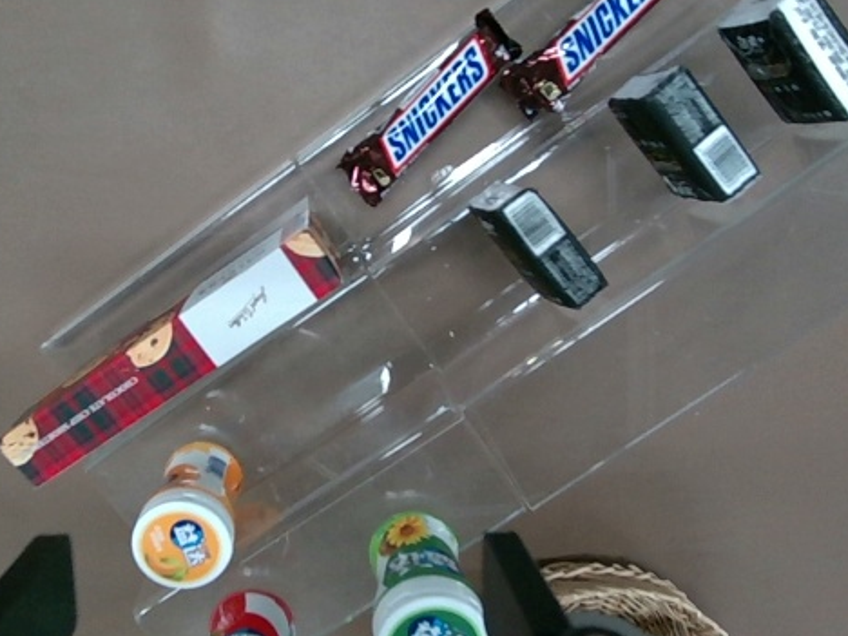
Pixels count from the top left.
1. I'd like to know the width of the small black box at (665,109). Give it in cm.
5 centimetres
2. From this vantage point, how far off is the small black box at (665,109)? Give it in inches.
14 inches
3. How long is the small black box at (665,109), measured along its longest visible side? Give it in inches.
3 inches
